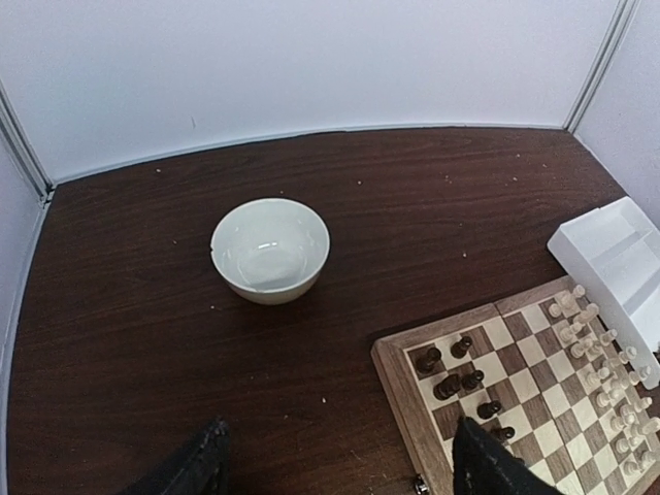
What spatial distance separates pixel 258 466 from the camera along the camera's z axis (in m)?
0.262

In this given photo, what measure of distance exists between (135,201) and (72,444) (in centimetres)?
33.5

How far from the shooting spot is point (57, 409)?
0.258 metres

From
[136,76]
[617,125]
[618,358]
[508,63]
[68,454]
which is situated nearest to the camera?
[68,454]

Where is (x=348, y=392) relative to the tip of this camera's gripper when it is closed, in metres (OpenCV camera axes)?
(0.007, 0.075, 0.218)

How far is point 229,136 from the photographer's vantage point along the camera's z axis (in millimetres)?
544

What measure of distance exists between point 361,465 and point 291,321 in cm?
16.0

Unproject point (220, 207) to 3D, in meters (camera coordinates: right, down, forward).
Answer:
(-0.159, -0.066, 0.441)

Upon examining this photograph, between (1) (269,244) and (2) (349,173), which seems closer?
(1) (269,244)

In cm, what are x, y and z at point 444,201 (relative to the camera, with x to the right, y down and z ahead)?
(15.3, -8.1, 48.3)

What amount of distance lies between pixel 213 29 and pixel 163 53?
3.18 inches

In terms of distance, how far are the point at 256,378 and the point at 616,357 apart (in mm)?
417

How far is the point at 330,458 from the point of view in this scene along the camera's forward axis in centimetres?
27.2

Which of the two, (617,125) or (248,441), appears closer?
(248,441)

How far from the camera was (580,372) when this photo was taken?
12.05 inches

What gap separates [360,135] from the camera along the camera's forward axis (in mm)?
567

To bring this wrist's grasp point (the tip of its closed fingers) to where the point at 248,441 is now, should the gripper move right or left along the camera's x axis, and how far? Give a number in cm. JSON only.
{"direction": "left", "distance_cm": 8.3}

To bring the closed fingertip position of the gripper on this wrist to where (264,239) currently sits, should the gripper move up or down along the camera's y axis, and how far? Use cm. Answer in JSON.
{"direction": "up", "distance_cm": 7.2}

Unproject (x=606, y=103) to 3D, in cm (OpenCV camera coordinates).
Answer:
(65.1, -37.4, 61.4)

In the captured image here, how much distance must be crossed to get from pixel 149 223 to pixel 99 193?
0.134 meters

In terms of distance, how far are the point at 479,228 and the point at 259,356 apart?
1.090 feet

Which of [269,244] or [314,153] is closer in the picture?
[269,244]

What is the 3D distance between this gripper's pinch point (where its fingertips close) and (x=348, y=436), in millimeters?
221

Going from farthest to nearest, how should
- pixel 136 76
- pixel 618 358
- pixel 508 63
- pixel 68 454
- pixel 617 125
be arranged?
pixel 617 125, pixel 508 63, pixel 136 76, pixel 618 358, pixel 68 454

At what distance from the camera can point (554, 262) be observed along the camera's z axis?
433 millimetres

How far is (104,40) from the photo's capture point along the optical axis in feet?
1.127

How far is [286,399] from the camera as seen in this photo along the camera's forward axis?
0.993 ft
